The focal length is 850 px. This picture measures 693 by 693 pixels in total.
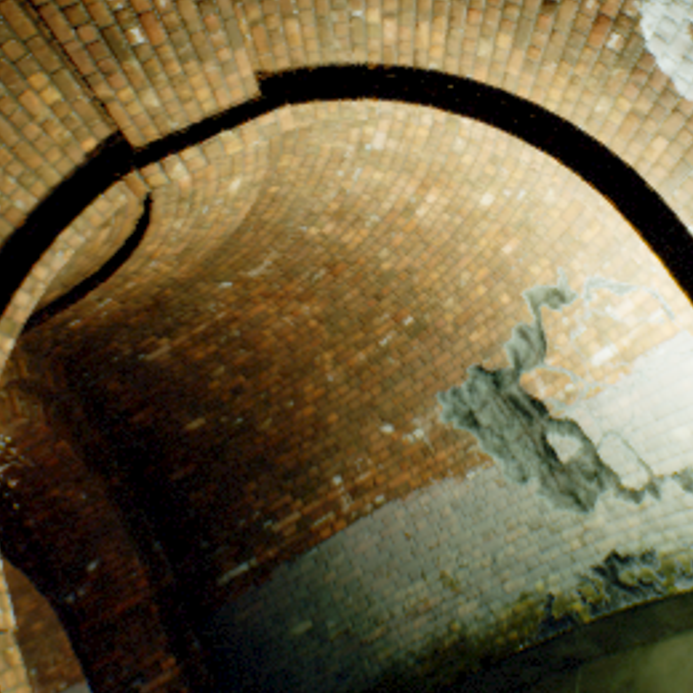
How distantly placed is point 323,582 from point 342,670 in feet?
2.57

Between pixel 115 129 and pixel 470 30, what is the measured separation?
83.8 inches

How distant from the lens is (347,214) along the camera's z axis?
282 inches

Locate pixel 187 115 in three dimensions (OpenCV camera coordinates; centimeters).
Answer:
(-92, -136, 494)

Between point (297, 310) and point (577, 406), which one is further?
point (297, 310)

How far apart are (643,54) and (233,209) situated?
3573 mm

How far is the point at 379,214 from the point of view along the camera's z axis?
7109 mm

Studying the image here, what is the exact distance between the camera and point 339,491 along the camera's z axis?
29.6 ft

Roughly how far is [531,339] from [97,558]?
4.46 metres

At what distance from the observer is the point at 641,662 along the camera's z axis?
23.4 feet

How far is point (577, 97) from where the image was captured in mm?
4562

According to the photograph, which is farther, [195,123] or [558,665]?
[558,665]

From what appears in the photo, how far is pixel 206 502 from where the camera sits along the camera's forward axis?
9.29 m

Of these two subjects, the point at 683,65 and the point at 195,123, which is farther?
the point at 195,123

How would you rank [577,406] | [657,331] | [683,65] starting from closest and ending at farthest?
[683,65] → [657,331] → [577,406]

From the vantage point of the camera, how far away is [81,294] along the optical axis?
6.88 m

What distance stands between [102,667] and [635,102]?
6.94 m

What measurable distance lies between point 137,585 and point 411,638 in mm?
2589

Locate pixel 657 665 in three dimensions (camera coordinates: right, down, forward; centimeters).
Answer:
(238, 233, 692)

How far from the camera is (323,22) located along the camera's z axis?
15.0 ft

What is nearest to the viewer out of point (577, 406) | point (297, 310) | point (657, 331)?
point (657, 331)

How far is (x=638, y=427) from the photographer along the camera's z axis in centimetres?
662

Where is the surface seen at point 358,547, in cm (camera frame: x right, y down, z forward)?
(17, 186, 898)
